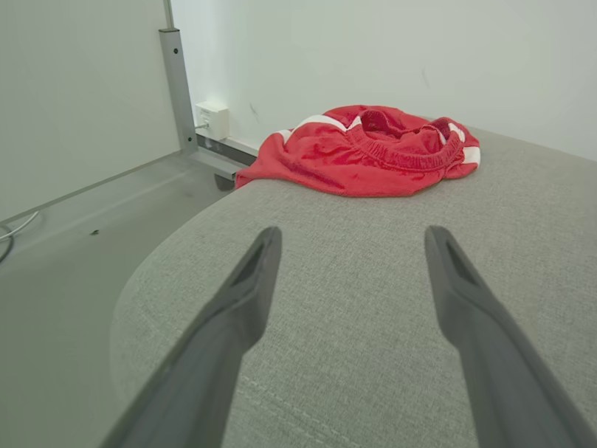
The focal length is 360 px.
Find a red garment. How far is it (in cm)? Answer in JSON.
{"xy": [363, 150], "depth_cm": 36.6}
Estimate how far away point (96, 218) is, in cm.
82.4
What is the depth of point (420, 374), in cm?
21.1
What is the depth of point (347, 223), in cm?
30.9
